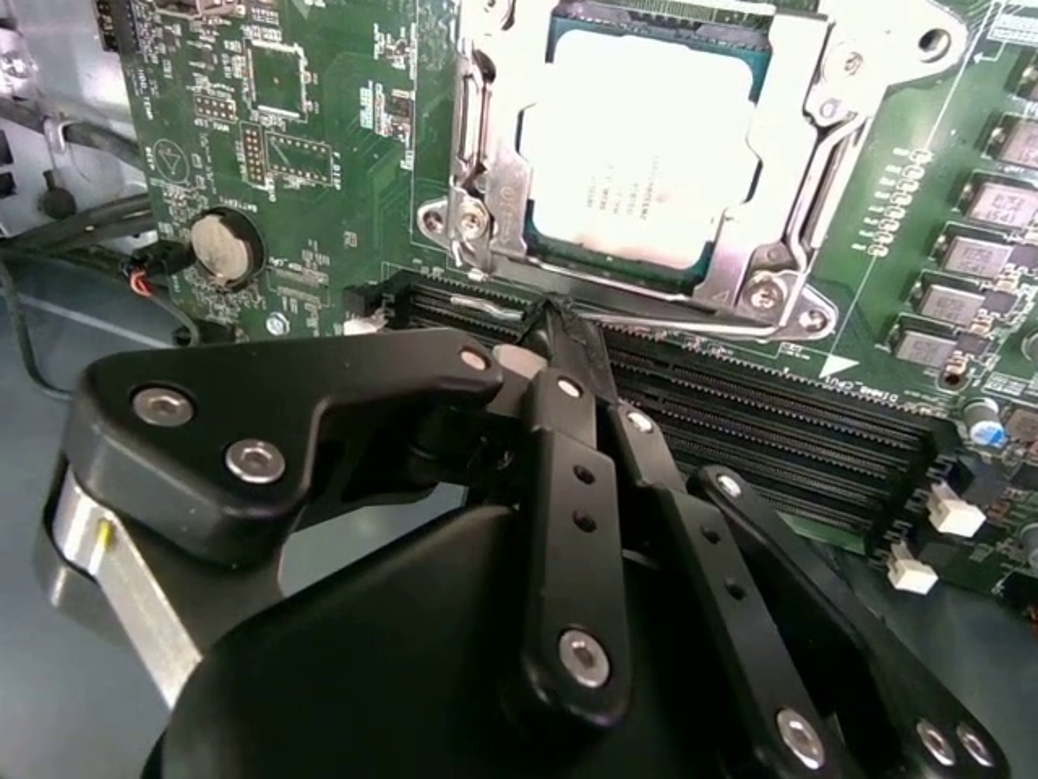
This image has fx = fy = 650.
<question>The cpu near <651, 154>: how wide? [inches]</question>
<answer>1.9</answer>
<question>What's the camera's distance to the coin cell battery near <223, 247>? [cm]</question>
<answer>18.7</answer>
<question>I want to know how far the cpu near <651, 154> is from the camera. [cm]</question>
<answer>13.2</answer>
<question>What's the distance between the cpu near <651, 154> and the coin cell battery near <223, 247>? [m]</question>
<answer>0.127</answer>
